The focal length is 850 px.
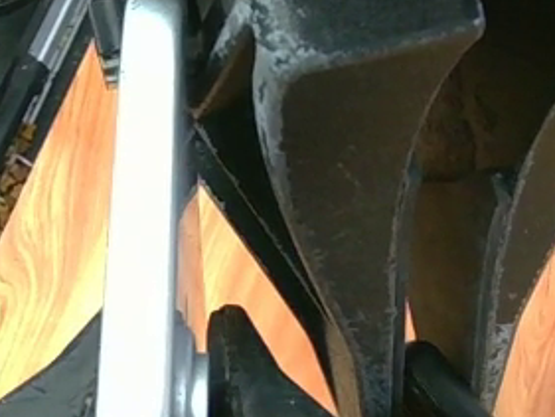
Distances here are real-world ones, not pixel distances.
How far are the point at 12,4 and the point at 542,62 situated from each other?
0.404m

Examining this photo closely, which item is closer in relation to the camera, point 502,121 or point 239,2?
point 239,2

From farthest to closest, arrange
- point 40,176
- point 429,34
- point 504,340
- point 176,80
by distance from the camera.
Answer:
point 40,176 > point 504,340 > point 176,80 > point 429,34

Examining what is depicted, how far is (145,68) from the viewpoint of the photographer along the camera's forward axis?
10.2 cm

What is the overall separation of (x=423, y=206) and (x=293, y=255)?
2.5 centimetres

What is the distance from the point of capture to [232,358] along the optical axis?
0.110 metres

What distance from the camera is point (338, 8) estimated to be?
0.266 feet

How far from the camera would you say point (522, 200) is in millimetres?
127

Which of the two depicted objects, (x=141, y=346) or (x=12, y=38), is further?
(x=12, y=38)

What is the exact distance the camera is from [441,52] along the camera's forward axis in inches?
3.33

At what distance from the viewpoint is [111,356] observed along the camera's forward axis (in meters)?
0.087

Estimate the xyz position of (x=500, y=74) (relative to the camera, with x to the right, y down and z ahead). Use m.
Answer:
(0.030, -0.018, 0.119)

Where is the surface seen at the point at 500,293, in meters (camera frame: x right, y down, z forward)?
(0.036, 0.014, 0.142)

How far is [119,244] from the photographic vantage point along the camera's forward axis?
92mm

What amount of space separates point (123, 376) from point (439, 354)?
90 millimetres

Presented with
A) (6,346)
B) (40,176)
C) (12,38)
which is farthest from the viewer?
(12,38)

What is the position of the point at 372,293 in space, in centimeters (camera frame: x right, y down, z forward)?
(1.4, 1.3, 13.0)

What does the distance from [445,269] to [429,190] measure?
0.015 meters

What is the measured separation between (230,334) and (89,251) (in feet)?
0.975

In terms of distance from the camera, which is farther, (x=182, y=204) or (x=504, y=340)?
(x=504, y=340)

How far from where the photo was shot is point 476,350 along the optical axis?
15.1cm

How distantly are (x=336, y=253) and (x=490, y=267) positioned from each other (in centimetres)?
3.1

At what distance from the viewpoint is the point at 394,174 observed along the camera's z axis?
0.107 metres
